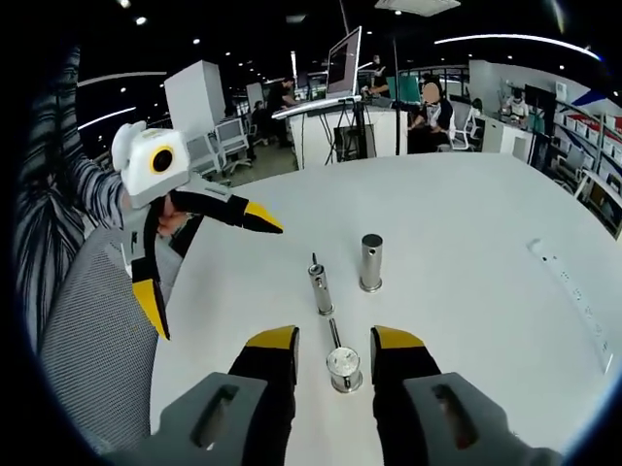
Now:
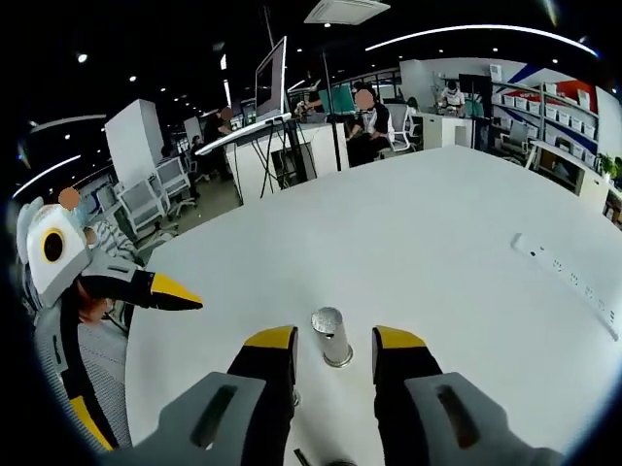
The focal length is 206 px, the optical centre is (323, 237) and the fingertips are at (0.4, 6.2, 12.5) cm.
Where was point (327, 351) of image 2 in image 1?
[363, 275]
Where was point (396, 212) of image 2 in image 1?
[437, 197]
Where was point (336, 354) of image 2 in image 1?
[370, 278]
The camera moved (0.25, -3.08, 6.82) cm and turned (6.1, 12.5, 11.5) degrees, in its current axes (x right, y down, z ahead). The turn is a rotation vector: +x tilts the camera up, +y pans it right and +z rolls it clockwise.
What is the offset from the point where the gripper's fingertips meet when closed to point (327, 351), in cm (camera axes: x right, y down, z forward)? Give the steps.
In image 1: (363, 275)
Lens distortion: too large to triangulate
Depth by eye ≈ 13.7 cm
Right of the camera ≈ 0.3 cm
Down from the camera ≈ 8.6 cm
From the fingertips = (right, down, depth) - fingertips = (0.3, 8.6, 13.7) - (0.4, 6.2, 12.5) = (-0.1, 2.4, 1.2) cm
Between the fingers? no
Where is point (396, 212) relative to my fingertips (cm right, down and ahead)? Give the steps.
In image 1: (437, 197)
Lens distortion: too large to triangulate
Depth by eye ≈ 33.3 cm
Right of the camera ≈ 12.3 cm
Down from the camera ≈ -4.3 cm
From the fingertips = (right, down, depth) - fingertips = (12.3, -4.3, 33.3) - (0.4, 6.2, 12.5) = (11.9, -10.5, 20.8) cm
Between the fingers? no
